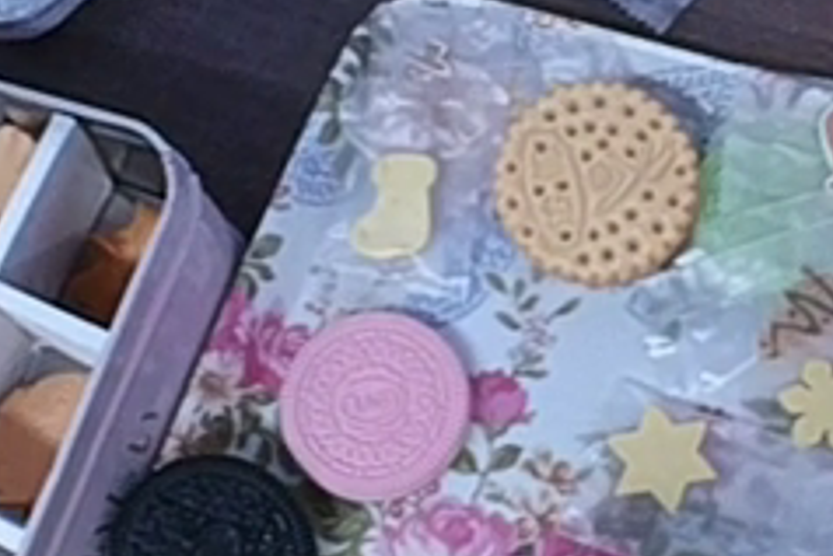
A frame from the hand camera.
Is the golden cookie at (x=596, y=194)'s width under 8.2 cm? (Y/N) Y
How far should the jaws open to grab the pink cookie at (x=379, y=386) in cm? 4.3
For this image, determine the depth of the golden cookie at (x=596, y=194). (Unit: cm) 27.2
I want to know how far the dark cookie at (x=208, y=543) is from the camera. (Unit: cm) 23.9
